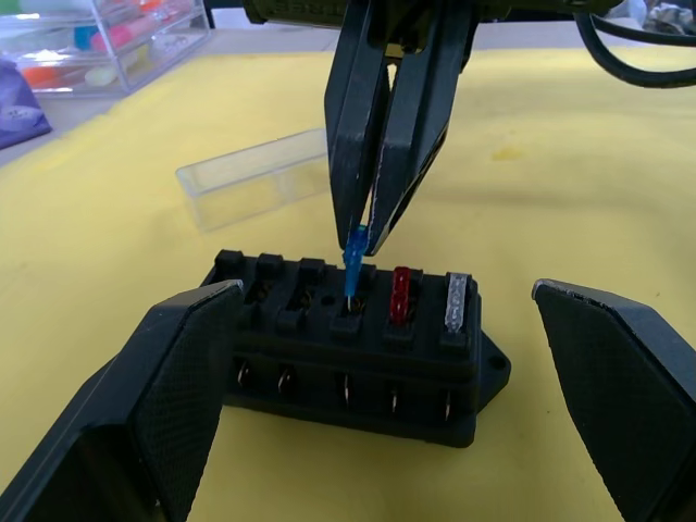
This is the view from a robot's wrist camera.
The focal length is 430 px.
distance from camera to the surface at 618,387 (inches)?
2.7 inches

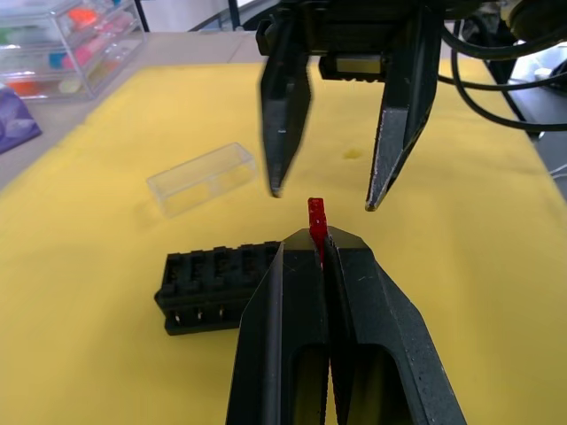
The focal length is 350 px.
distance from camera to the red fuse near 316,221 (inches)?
3.6 inches

